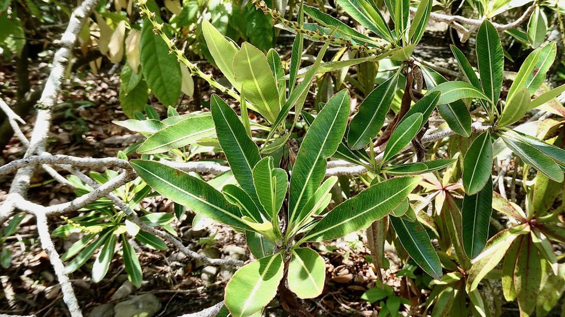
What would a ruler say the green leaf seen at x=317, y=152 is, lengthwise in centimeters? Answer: Looks like 11.9 centimetres.
